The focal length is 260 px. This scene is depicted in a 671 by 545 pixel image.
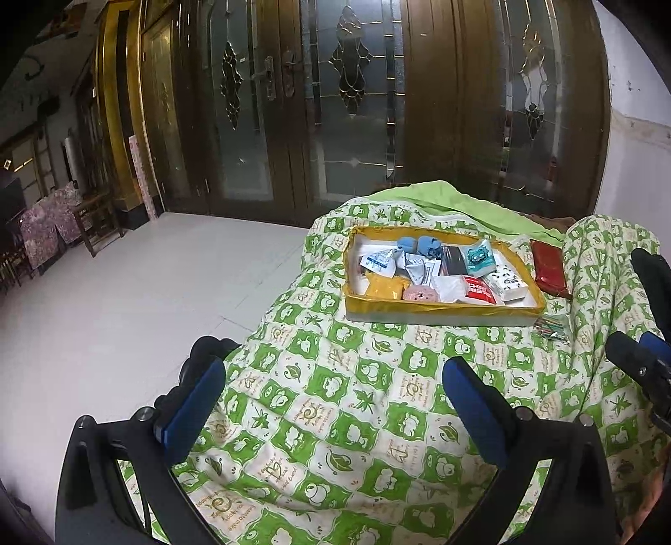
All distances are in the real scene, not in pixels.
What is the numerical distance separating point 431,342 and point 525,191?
108.8cm

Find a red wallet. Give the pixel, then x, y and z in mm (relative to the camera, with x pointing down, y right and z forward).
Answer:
(550, 268), at (-26, 412, 365)

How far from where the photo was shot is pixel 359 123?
1.077 metres

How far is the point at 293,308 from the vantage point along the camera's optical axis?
36.5 centimetres

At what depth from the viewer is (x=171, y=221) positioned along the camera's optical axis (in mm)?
1939

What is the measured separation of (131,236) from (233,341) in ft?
6.355

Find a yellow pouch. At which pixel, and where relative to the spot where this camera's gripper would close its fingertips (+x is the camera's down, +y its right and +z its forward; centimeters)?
(384, 287), offset (-2.8, 6.6, 20.6)

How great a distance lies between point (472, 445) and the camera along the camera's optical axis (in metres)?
0.195

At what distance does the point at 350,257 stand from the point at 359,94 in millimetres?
1030

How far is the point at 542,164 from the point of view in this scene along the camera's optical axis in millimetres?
782

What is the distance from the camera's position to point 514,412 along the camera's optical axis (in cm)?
6.1

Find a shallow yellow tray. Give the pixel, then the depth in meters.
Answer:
(440, 308), 0.291 meters

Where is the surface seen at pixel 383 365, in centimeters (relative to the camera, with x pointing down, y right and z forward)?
(9.4, 5.5, 27.9)

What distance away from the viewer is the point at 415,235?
1.464 feet

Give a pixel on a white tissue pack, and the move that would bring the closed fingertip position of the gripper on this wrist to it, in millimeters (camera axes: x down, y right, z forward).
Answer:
(508, 285), offset (-30, 263, 197)

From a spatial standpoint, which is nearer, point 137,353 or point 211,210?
point 137,353

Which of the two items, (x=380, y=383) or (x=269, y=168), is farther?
(x=269, y=168)

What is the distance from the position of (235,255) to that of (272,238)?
249mm

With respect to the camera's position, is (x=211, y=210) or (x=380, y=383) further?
(x=211, y=210)

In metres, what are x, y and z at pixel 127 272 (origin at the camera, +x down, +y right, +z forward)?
(-0.071, -1.430, 1.360)

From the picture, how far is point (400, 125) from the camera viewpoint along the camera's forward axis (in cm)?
100.1
